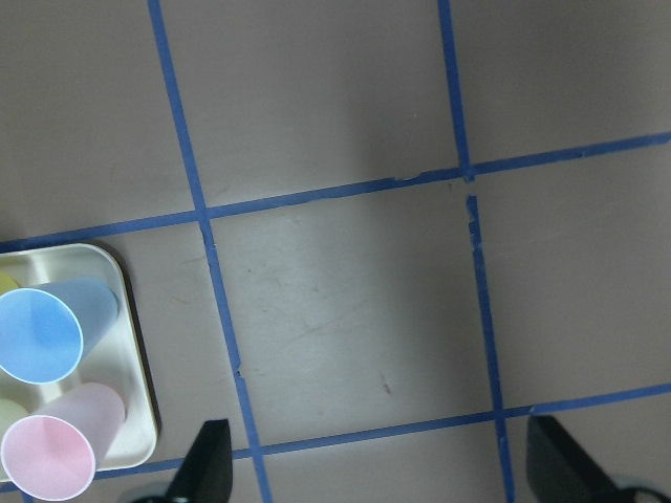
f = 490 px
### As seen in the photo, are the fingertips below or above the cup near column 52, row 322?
The fingertips appear below the cup near column 52, row 322 in the photo.

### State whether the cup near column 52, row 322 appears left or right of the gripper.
Easy: left.

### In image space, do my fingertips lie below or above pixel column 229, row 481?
In the camera image, the fingertips are above pixel column 229, row 481.

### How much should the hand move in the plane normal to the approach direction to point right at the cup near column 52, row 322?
You'd move 24.1 centimetres left and 2.2 centimetres down.

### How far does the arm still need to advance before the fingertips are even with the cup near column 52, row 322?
Looks like 22.7 centimetres.

